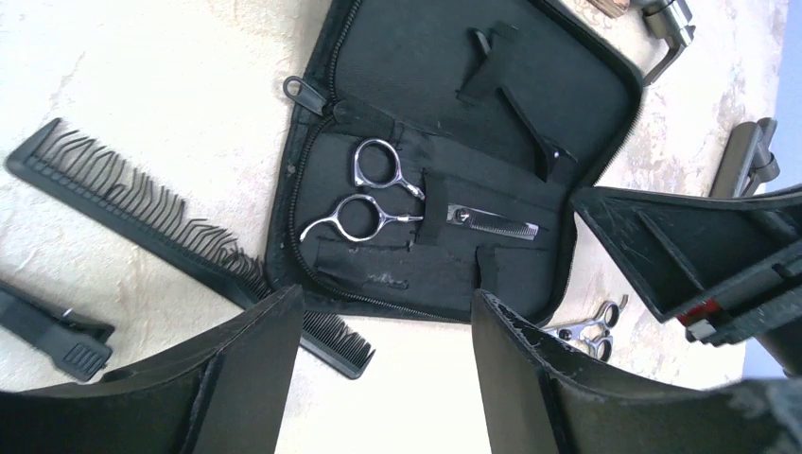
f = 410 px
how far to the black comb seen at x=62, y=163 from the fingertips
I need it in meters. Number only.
0.128

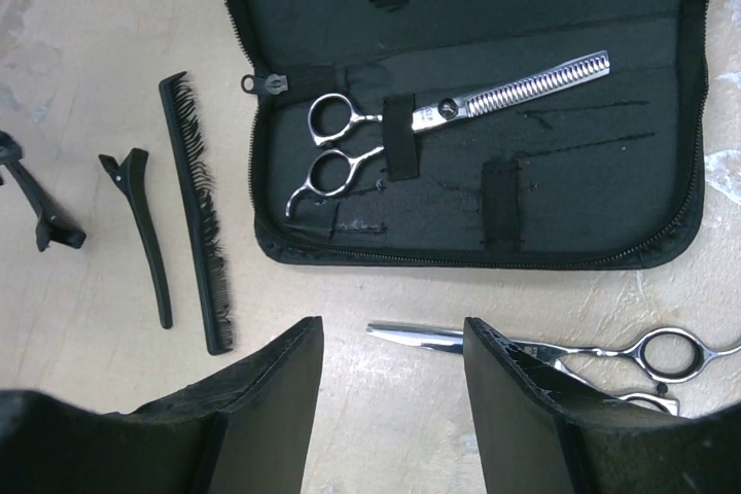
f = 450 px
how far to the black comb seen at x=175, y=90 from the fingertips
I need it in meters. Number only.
0.222

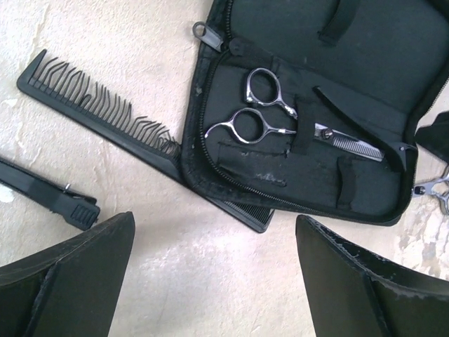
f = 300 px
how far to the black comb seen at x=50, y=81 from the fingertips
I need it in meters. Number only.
0.111

